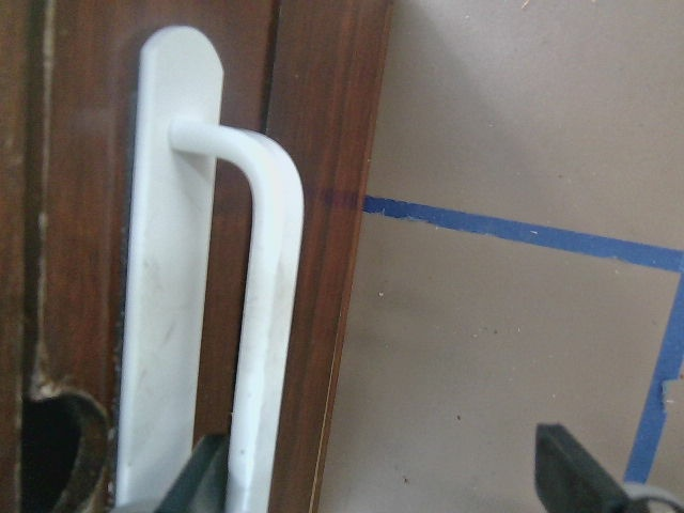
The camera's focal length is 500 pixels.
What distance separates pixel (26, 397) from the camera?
Approx. 99 mm
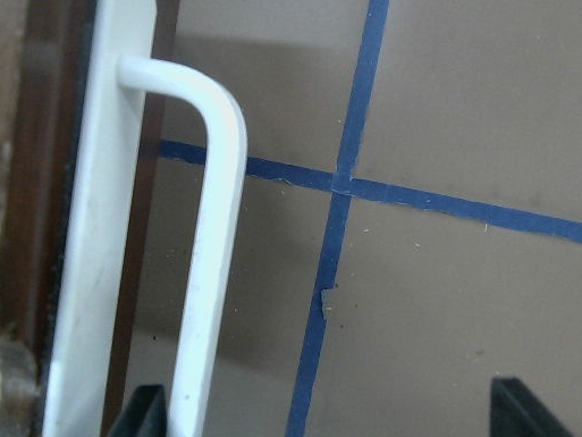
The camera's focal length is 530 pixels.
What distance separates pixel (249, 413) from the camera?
Approx. 287 mm
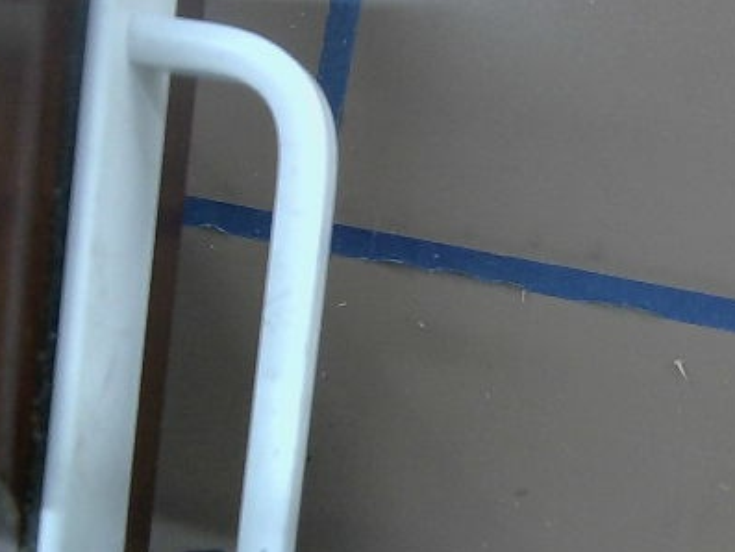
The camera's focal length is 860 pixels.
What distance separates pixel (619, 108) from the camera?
Approx. 255 mm
